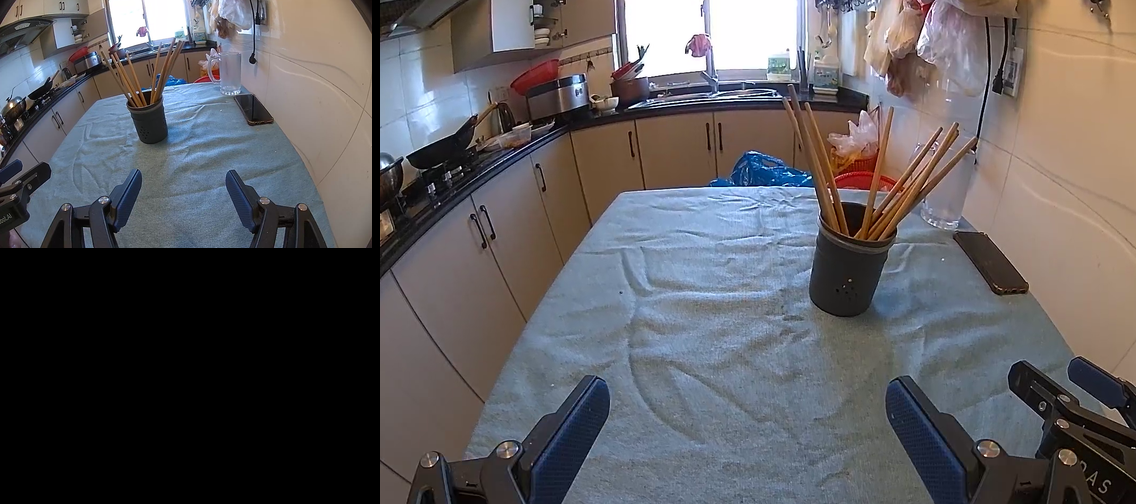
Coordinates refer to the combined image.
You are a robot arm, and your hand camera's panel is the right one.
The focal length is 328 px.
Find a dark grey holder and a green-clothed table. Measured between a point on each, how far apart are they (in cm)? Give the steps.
Dark grey holder: at (850, 267), depth ~ 30.4 cm
Green-clothed table: at (730, 354), depth ~ 30.5 cm
Offset across the image ~ 14.2 cm
Depth offset = 30.5 - 30.4 = 0.1 cm
Straight-line distance = sqrt(offset across the image**2 + depth offset**2) = sqrt(14.2**2 + 0.1**2) = 14.2 cm
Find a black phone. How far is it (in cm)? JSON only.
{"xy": [991, 262], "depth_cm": 41.5}
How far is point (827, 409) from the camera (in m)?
0.257
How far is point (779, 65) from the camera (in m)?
1.633
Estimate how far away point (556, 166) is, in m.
1.229
